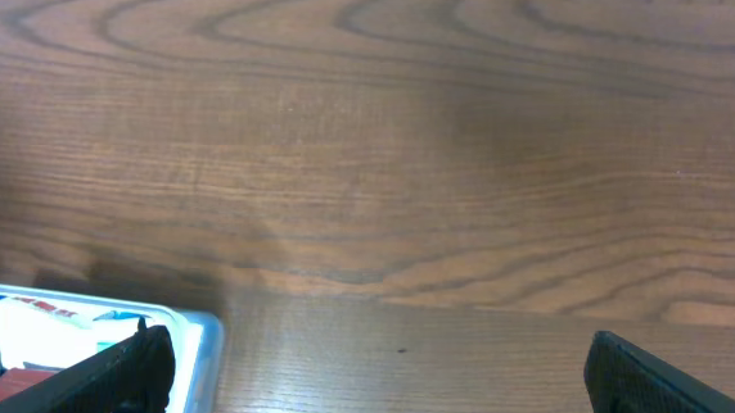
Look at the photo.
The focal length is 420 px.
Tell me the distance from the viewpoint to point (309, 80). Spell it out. thirty-eight centimetres
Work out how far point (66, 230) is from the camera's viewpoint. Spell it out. thirty-seven centimetres
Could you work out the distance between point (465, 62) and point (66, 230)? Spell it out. thirty-eight centimetres
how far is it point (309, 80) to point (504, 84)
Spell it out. seventeen centimetres
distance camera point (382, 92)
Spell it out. thirty-seven centimetres
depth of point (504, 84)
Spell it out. thirty-seven centimetres
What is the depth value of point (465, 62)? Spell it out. thirty-seven centimetres
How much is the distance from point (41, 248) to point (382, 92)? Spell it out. thirty-three centimetres
